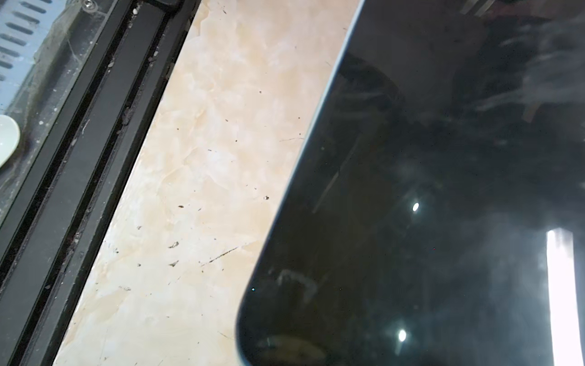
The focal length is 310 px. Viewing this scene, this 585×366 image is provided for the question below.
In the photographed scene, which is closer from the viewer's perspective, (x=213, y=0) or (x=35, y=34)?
(x=35, y=34)

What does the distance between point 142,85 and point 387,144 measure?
0.890 feet

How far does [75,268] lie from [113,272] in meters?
0.026

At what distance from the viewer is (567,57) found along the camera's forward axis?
0.073 metres

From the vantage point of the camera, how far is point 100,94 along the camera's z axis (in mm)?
272

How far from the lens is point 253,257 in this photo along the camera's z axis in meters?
0.282

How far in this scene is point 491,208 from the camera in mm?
68

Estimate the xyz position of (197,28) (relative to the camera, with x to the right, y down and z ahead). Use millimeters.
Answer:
(-97, -149, 317)

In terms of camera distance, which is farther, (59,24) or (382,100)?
(59,24)

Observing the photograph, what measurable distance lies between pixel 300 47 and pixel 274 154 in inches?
5.13

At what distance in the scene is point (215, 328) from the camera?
25.9cm

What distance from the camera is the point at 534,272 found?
5.9 cm

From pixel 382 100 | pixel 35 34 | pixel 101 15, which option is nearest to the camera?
pixel 382 100

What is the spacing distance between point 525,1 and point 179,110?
0.887 ft

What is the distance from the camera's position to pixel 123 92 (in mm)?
279

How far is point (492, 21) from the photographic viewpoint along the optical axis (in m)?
0.086

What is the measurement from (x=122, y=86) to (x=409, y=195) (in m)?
0.283

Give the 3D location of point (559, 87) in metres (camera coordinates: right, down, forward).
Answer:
(0.065, -0.022, 0.071)

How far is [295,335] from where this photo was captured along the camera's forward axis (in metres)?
0.078

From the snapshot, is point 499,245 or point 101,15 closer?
point 499,245

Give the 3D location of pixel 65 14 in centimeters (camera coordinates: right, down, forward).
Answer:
(-19.7, -13.8, 27.4)

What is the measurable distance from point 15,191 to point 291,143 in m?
0.224

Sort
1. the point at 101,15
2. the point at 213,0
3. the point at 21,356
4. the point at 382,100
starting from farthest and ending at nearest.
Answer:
the point at 213,0 > the point at 101,15 > the point at 21,356 > the point at 382,100
